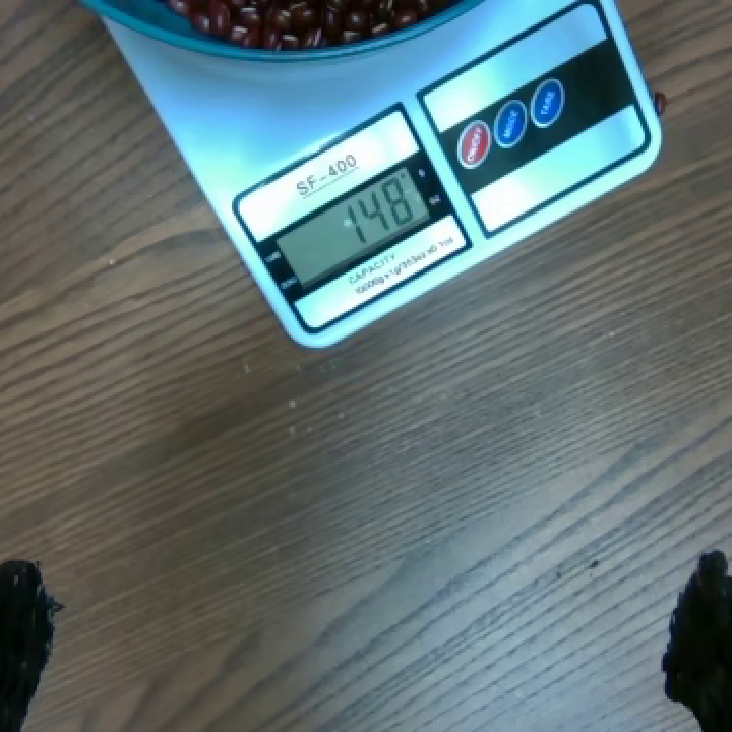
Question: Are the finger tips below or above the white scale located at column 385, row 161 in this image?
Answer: below

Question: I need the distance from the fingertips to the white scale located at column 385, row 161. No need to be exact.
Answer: 7 in

